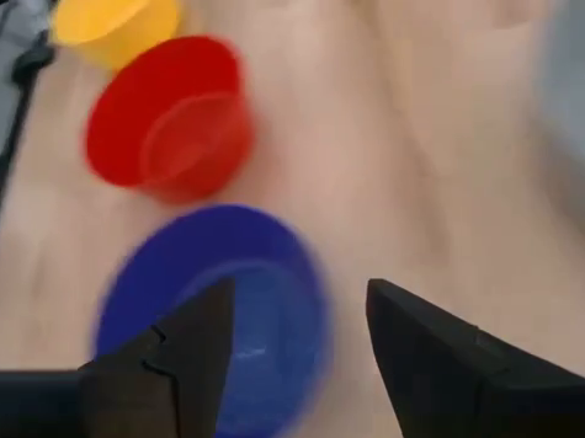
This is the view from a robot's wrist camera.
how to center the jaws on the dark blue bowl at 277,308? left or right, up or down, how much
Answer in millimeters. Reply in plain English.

Correction is 8 millimetres to the left and 61 millimetres down.

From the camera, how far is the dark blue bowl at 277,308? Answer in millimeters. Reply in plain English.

Its depth is about 213 millimetres.

